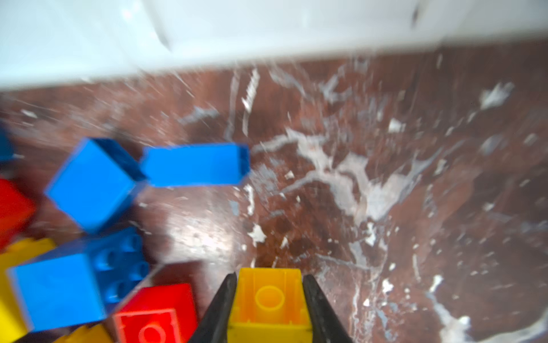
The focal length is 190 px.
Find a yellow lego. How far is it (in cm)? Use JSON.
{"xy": [269, 317], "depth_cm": 7.4}
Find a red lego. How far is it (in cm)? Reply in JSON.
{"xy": [157, 318], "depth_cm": 10.4}
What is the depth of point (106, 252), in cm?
9.7
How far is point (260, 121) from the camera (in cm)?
10.6
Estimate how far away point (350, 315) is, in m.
0.119
